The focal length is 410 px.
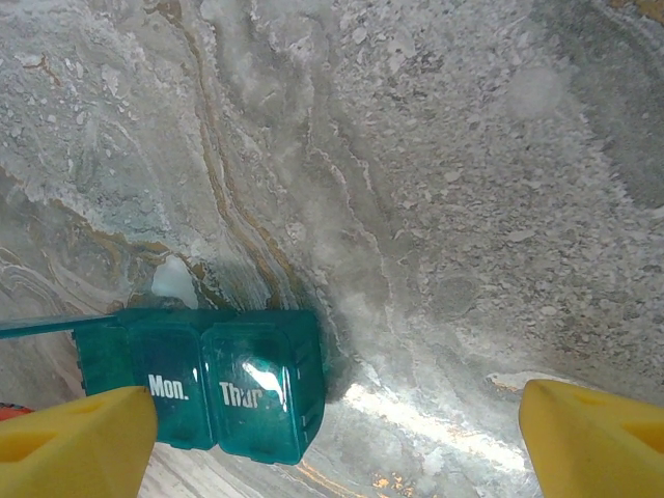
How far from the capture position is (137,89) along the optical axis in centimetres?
14.0

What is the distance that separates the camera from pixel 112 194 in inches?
5.97

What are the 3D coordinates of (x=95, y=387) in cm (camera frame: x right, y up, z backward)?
(-8.2, -4.7, -13.8)

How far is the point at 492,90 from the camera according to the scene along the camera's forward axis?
100mm

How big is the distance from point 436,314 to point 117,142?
126 mm

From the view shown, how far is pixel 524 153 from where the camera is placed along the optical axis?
10.0 centimetres

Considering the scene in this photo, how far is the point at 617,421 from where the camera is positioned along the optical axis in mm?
70

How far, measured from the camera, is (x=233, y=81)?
0.413 feet

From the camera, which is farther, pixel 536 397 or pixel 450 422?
pixel 450 422

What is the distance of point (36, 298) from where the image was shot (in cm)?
17.8

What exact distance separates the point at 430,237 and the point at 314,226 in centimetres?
3.5

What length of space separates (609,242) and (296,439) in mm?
94

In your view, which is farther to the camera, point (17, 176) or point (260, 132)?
point (17, 176)

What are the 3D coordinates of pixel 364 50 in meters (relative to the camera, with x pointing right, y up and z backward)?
(0.008, 0.054, -0.110)

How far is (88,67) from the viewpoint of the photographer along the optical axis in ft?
0.480

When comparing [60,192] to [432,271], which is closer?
[432,271]

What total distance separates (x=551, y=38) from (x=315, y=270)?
85 millimetres
